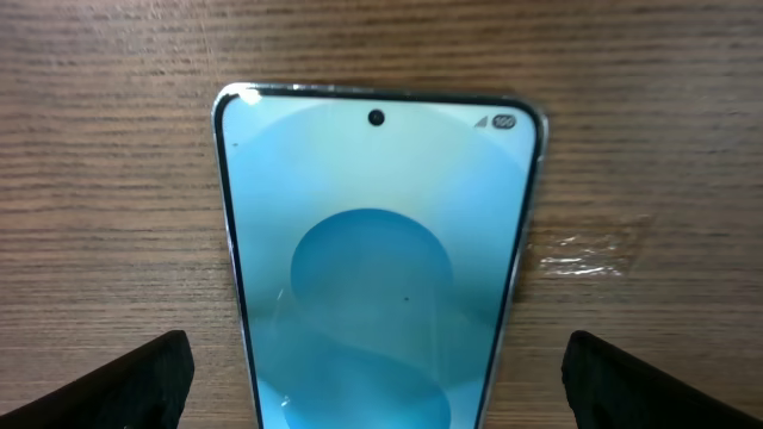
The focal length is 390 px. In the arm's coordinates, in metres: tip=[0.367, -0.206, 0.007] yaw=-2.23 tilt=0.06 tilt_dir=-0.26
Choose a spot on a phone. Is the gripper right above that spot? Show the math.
Phone: at (376, 381)
Where the gripper would land: (379, 326)
Error right in the image ≈ -0.001 m
Error up in the image ≈ -0.020 m
Image right, in the arm's axes = (cos(yaw), sin(yaw)) = (cos(-2.23), sin(-2.23)) = (-0.612, -0.790)
Image up, in the arm's axes = (-sin(yaw), cos(yaw)) = (0.790, -0.612)
Move = error right · image right + error up · image up = -0.001 · (-0.612, -0.790) + (-0.020) · (0.790, -0.612) = (-0.015, 0.013) m
Target = tip + move = (0.367, -0.206) + (-0.015, 0.013) = (0.352, -0.193) m
Length of the move = √((-0.015)² + 0.013²) = 0.01985 m
Lined up (within 0.02 m)? 0.01985 < 0.02, so yes
